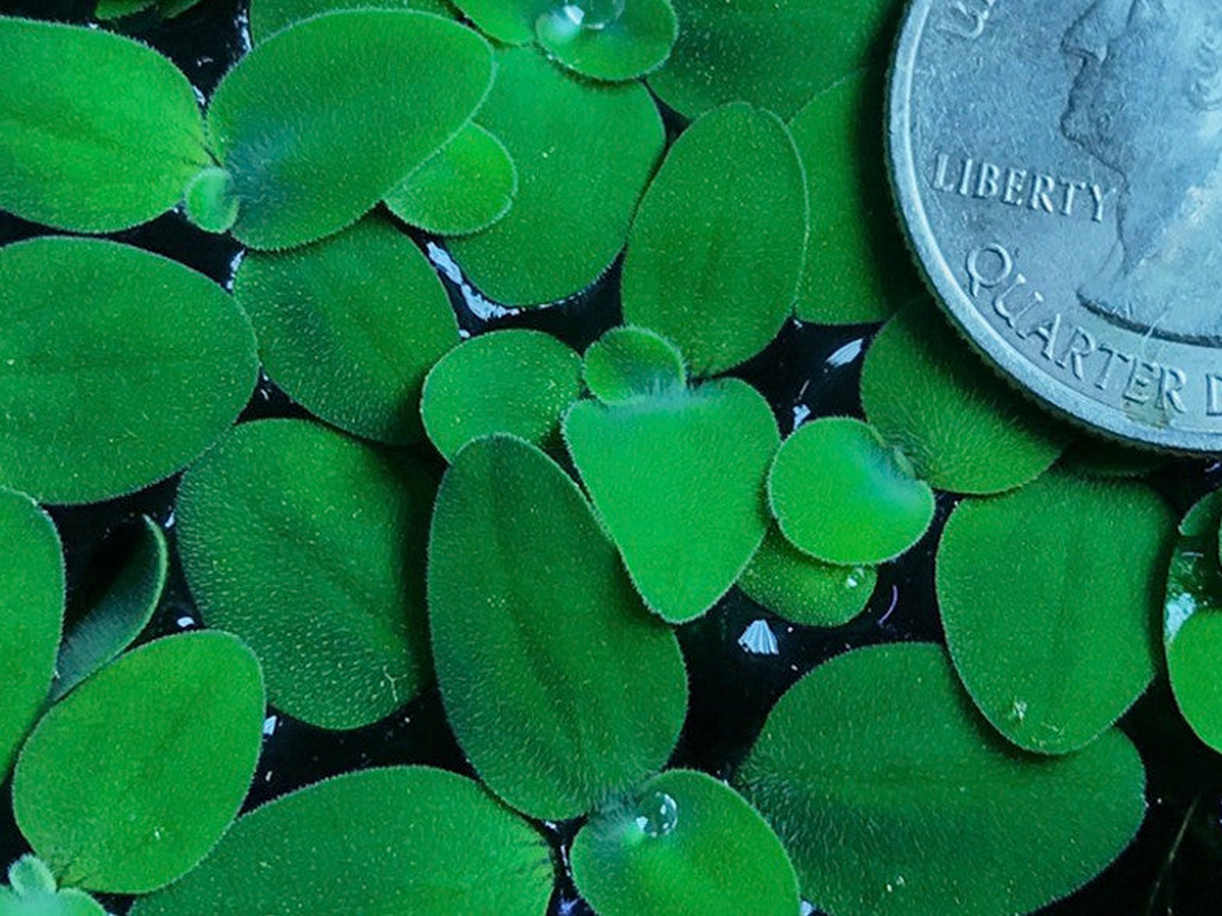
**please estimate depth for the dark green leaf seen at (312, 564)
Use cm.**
about 9.8 centimeters

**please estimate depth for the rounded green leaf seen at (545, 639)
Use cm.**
about 9.6 centimeters

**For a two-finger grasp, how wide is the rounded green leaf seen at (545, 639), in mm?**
about 8 millimeters

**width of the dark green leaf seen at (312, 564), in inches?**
about 0.4 inches

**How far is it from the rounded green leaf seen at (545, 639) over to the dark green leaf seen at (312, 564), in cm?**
about 0.9 centimeters

